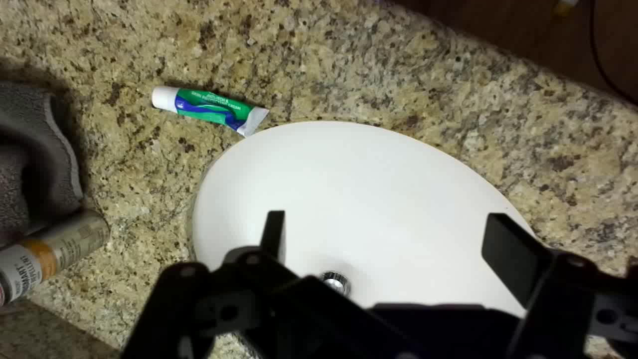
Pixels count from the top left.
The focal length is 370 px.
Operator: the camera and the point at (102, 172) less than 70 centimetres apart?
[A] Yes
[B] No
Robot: [A] Yes
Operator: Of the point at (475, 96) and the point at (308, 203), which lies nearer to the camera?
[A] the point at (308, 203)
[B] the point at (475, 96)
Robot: [B] the point at (475, 96)
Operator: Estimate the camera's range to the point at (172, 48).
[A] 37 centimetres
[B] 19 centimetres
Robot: [A] 37 centimetres
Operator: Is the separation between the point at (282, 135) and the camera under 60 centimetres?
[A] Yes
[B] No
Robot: [A] Yes
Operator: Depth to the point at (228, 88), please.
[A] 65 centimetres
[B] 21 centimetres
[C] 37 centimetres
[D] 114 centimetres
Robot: [C] 37 centimetres
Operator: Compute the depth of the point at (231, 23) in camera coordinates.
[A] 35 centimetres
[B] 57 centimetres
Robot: [A] 35 centimetres
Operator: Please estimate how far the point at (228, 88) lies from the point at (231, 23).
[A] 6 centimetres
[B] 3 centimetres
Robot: [A] 6 centimetres
